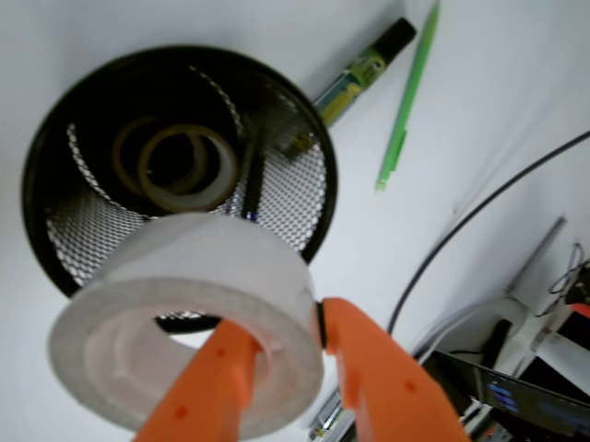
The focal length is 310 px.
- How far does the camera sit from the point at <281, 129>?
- About 19.4 centimeters.
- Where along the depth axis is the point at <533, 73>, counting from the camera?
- About 31.9 centimeters.
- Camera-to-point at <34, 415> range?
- About 20.6 centimeters.
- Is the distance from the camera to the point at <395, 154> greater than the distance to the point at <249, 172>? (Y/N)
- Y.
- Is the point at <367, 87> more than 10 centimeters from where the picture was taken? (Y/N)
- Y.
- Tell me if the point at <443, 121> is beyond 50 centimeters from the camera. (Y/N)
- N.
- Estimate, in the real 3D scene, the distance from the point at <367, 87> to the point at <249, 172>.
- About 9.6 centimeters.
